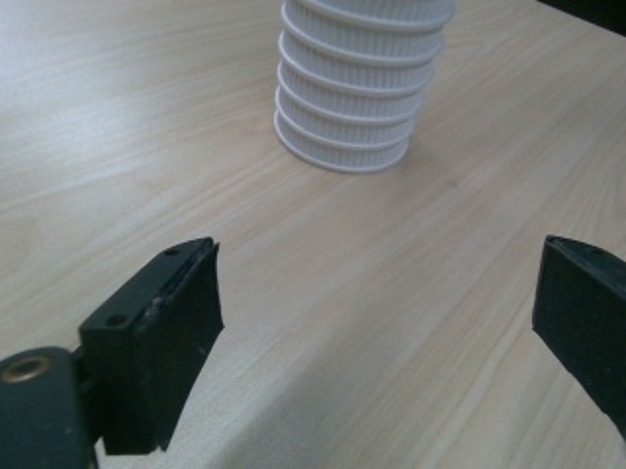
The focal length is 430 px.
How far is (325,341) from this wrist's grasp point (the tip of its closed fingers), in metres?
0.056

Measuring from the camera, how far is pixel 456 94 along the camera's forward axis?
11.82 inches

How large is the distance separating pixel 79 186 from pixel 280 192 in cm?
9.0

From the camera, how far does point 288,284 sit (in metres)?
0.173

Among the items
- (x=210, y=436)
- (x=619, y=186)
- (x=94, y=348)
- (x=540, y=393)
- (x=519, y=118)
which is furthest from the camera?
(x=519, y=118)

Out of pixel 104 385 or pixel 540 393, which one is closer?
pixel 104 385

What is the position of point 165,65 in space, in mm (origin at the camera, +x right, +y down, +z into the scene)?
(-93, -108, 274)

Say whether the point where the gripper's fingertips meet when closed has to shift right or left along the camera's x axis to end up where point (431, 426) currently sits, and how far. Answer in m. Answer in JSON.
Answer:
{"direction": "right", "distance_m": 0.024}

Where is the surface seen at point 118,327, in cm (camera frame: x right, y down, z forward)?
(-2.9, 1.4, 6.4)

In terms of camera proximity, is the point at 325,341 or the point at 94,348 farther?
the point at 325,341

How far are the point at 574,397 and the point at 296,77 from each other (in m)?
0.178

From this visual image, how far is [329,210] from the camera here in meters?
0.204

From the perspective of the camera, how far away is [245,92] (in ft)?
0.869

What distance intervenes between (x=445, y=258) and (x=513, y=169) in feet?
0.313

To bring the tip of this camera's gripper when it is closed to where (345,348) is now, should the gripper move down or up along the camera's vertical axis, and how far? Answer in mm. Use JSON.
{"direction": "down", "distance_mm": 35}

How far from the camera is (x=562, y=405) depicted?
150mm

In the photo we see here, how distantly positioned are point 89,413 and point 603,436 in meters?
0.163

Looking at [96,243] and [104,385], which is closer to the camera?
[104,385]

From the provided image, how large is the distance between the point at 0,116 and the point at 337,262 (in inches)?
7.28

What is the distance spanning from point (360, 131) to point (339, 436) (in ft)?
0.443

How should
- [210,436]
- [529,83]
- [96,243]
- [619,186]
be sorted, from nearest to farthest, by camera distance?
[210,436]
[96,243]
[619,186]
[529,83]

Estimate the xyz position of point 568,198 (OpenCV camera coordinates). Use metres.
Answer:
(0.146, -0.021, 0.234)

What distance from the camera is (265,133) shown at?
0.238m

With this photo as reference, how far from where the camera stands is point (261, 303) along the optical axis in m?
0.165

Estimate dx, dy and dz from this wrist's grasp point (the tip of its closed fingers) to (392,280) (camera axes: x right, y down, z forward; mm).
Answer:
(18, 12, 67)

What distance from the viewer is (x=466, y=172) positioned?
0.781ft

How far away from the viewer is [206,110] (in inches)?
9.71
